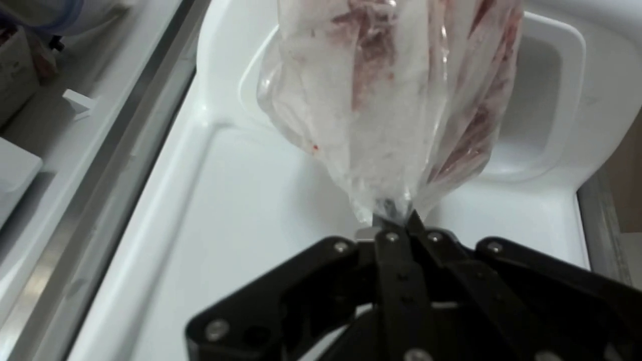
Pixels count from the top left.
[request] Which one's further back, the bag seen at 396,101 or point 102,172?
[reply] I'd go with point 102,172.
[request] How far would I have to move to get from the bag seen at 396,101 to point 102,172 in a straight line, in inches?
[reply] Around 7.8 in.
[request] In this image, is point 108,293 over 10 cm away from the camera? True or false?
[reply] true
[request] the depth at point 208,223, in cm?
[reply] 23.2 cm or so.
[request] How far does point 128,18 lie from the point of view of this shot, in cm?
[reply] 48.4 cm.
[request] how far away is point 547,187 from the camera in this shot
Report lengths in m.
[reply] Roughly 0.275 m from the viewpoint.
